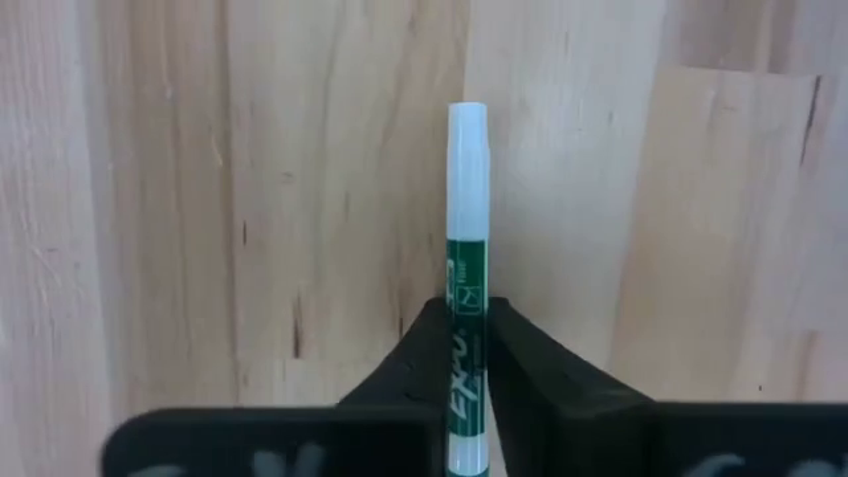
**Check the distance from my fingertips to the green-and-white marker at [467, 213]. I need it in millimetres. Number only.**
37

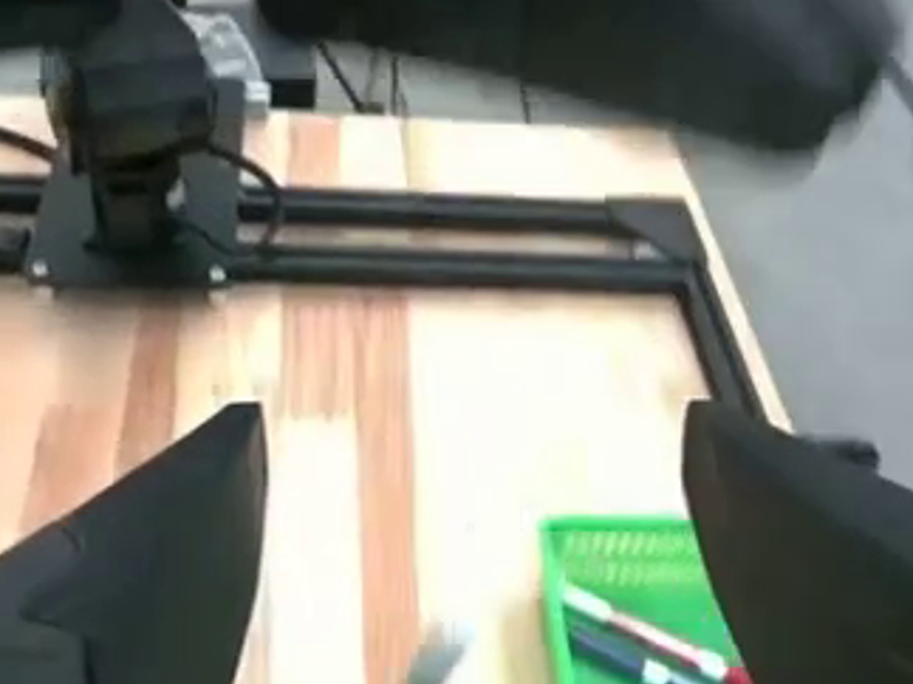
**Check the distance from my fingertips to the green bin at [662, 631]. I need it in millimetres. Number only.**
407

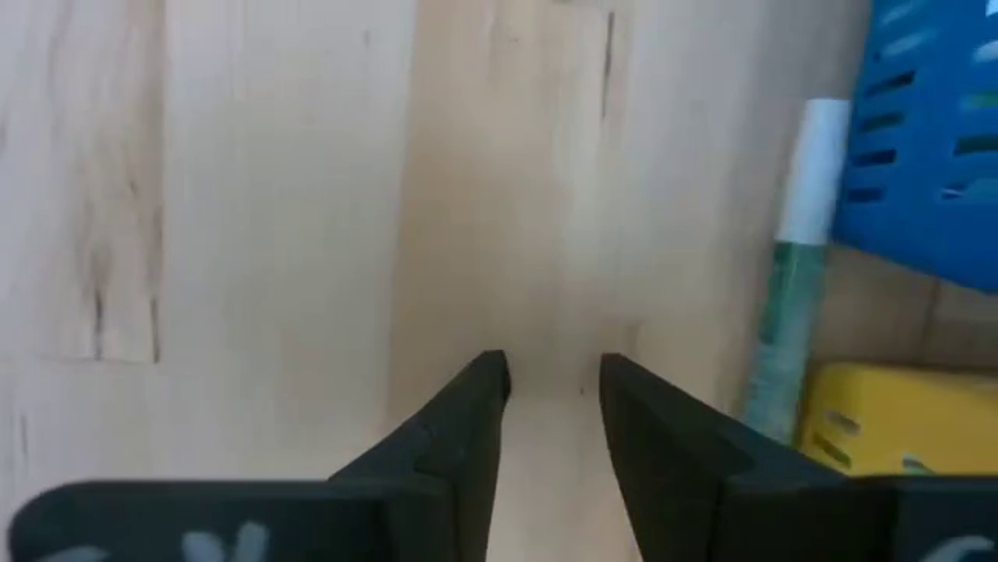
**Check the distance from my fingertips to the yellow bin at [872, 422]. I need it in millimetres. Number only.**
63

